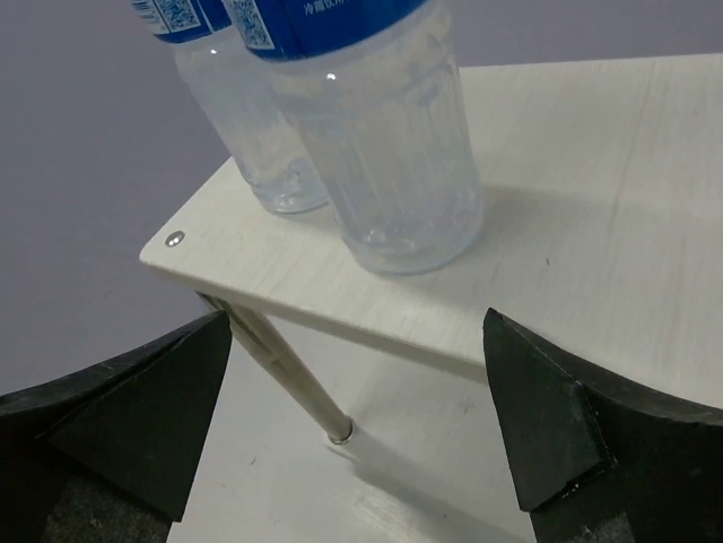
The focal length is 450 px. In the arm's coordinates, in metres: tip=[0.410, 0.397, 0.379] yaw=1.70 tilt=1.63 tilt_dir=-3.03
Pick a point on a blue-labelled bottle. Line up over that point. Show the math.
Blue-labelled bottle: pixel (227, 79)
Where the gripper would land: (374, 355)
Error right in the image ≈ -0.039 m
Error up in the image ≈ 0.092 m
Image right, in the arm's axes = (cos(yaw), sin(yaw)) = (cos(1.70), sin(1.70)) = (-0.129, 0.992)
Image up, in the arm's axes = (-sin(yaw), cos(yaw)) = (-0.992, -0.129)
Move = error right × image right + error up × image up = -0.039 × (-0.129, 0.992) + 0.092 × (-0.992, -0.129) = (-0.086, -0.051) m
Goal = tip + move = (0.410, 0.397) + (-0.086, -0.051) = (0.324, 0.346) m
Length of the move = √((-0.086)² + (-0.051)²) = 0.100 m
Lined up already (within 0.02 m)? 0.100 ≥ 0.02, so no
